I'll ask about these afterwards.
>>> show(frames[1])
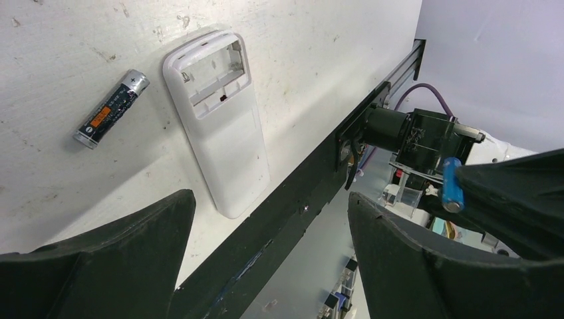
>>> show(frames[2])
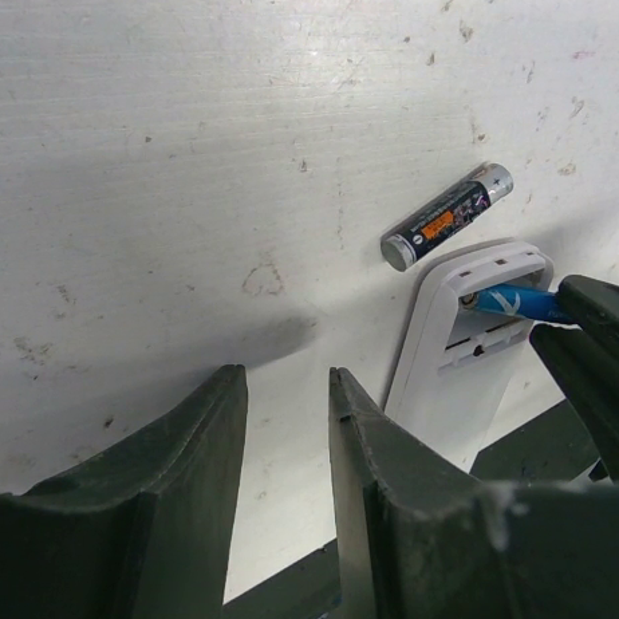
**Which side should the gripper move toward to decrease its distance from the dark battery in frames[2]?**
Right.

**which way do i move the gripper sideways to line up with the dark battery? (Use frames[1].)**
Left.

